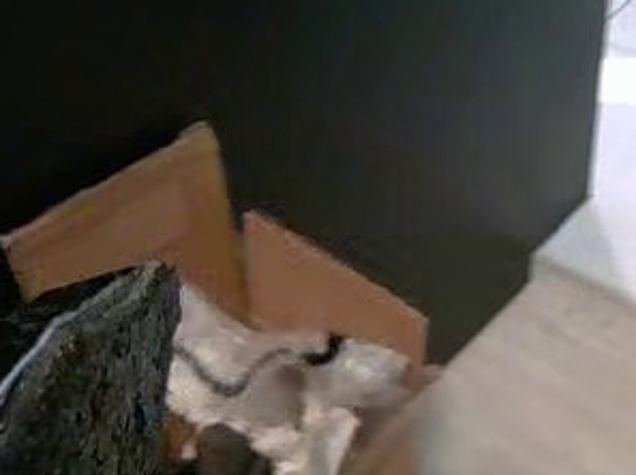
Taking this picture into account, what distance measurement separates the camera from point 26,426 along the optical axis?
71 millimetres

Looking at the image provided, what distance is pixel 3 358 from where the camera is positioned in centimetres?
7.9

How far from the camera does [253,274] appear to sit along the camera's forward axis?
0.612 m

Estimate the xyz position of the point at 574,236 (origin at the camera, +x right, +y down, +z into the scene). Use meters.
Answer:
(0.321, -0.002, 1.082)

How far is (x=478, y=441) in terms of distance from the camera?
89.6 cm

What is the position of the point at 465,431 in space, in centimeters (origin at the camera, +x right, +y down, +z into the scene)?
(15.3, 19.9, 90.5)

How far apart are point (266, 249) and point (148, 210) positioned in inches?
3.75

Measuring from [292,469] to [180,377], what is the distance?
0.324 ft

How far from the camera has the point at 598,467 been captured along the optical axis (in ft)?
2.831

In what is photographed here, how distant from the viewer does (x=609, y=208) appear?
1110mm

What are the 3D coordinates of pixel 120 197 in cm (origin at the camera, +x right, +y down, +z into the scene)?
(-11.3, -2.3, 50.8)

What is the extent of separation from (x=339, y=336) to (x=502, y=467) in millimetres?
490

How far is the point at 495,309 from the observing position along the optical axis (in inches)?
39.77

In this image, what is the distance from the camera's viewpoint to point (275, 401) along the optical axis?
19.00 inches

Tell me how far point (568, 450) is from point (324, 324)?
16.65 inches

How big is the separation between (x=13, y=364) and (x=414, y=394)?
0.427 meters

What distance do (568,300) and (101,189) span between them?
0.667m

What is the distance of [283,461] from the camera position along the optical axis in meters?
0.452
